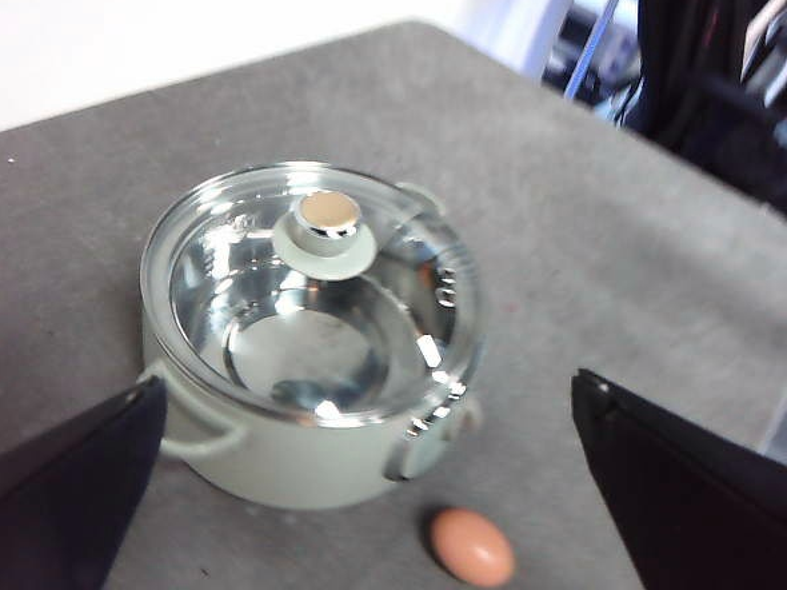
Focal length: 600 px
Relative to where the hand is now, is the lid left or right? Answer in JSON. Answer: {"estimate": "left"}
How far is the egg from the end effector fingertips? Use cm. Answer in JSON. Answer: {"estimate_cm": 33.4}
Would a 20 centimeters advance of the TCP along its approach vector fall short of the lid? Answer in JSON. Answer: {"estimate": true}
